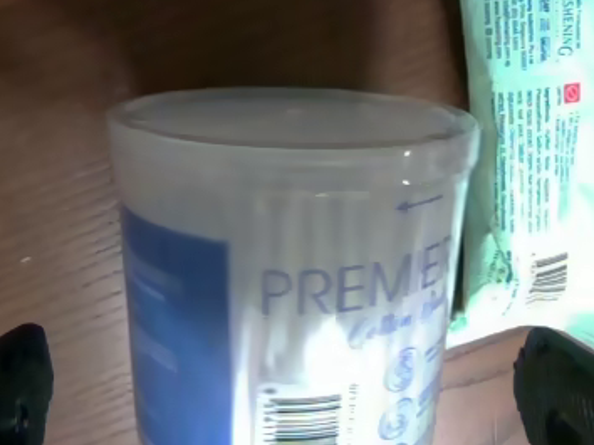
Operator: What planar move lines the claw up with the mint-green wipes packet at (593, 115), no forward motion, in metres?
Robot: 0.082 m right / 0.020 m up
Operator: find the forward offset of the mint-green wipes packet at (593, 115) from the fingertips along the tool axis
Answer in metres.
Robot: About 0.065 m
